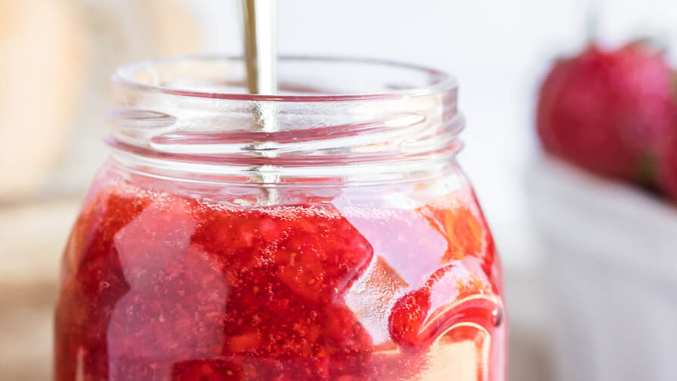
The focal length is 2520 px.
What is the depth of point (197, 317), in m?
0.42
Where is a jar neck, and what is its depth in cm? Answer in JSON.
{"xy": [286, 121], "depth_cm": 43.3}
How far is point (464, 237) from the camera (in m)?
0.45
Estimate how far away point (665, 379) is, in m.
0.57
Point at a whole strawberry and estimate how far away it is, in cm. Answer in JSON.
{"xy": [608, 110], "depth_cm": 58.8}
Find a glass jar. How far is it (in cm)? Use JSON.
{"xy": [282, 358], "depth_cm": 42.0}
